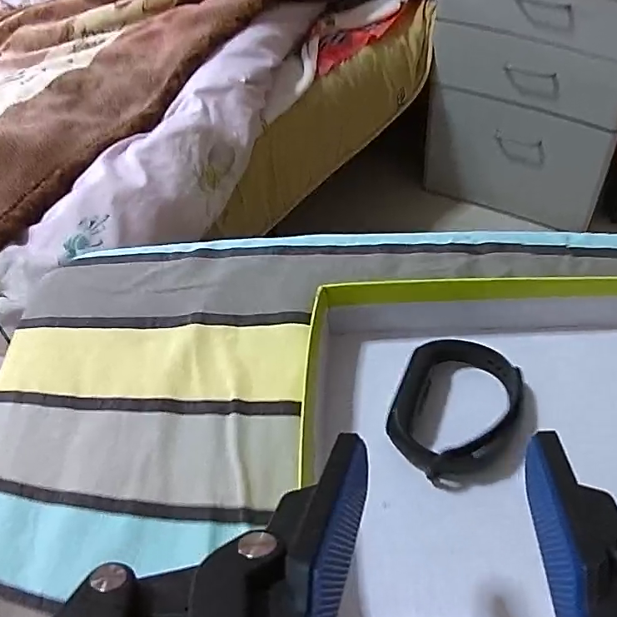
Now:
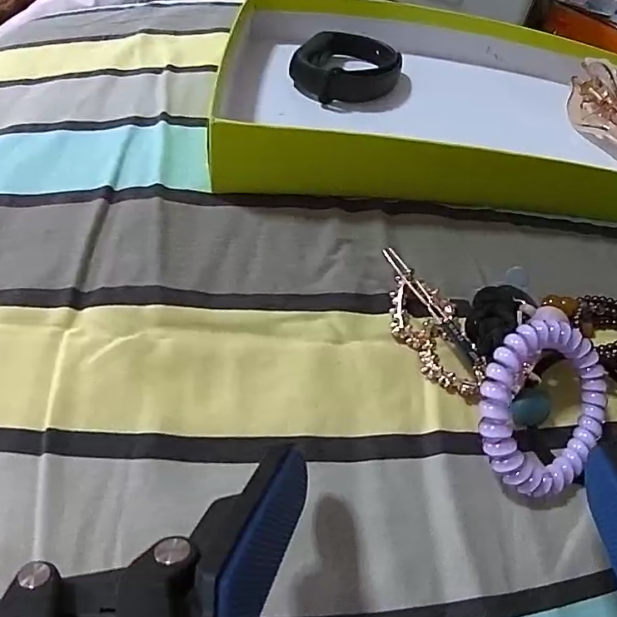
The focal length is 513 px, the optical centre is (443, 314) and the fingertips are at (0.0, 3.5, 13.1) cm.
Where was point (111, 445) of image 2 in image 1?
out of view
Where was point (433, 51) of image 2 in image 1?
[555, 324]
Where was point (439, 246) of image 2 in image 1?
out of view
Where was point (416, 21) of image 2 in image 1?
[534, 294]
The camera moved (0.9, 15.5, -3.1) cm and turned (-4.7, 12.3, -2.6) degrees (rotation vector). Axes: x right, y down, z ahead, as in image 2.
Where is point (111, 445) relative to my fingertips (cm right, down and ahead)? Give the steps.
In image 1: out of view, so can't triangulate
Estimated depth ≈ 12.2 cm
Right of the camera ≈ -9.6 cm
Down from the camera ≈ 3.8 cm
Offset = (right, down, depth) - fingertips = (-9.6, 3.8, 12.2) - (0.0, 3.5, 13.1) = (-9.6, 0.3, -0.9) cm
Would closing now pinch that exact spot? no
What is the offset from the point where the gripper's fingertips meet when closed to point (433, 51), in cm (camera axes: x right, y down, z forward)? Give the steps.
In image 1: (555, 324)
Lens distortion: too large to triangulate
Estimated depth ≈ 30.0 cm
Right of the camera ≈ -0.7 cm
Down from the camera ≈ -17.0 cm
Offset = (right, down, depth) - fingertips = (-0.7, -17.0, 30.0) - (0.0, 3.5, 13.1) = (-0.7, -20.5, 16.9) cm
Would closing now pinch that exact spot? no
